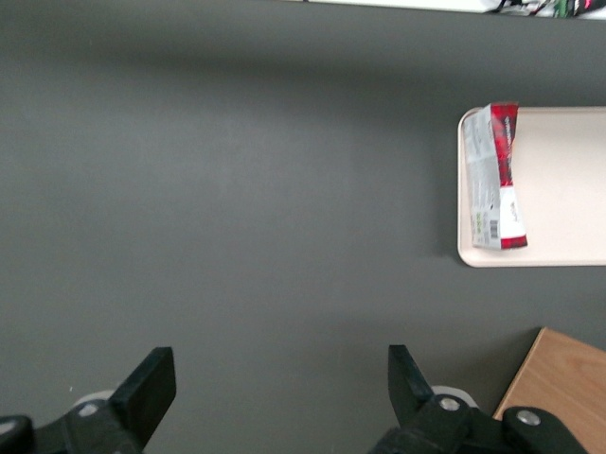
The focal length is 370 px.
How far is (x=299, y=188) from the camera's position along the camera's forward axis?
0.623 metres

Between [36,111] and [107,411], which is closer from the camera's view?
[107,411]

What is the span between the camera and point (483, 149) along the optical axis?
22.15 inches

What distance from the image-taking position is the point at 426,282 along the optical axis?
2.069 feet

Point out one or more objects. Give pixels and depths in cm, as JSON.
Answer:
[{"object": "tray", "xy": [569, 189], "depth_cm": 62.4}, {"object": "box", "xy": [499, 175], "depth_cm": 52.3}]

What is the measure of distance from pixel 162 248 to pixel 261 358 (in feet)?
0.841

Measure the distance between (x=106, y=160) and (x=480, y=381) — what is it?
750mm

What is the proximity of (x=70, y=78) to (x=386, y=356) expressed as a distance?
716mm

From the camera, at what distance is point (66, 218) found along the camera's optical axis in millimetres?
624

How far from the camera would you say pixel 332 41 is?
614 mm

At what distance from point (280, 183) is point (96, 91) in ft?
1.144

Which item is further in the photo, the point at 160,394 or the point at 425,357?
the point at 425,357

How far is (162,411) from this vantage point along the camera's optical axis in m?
0.134

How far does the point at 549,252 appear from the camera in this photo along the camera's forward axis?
2.060 feet

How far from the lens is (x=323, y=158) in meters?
0.622

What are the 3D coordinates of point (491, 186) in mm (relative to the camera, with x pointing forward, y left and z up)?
(547, -278, 68)

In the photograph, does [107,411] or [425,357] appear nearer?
[107,411]

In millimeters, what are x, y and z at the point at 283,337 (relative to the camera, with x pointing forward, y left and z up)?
(634, 39, -182)
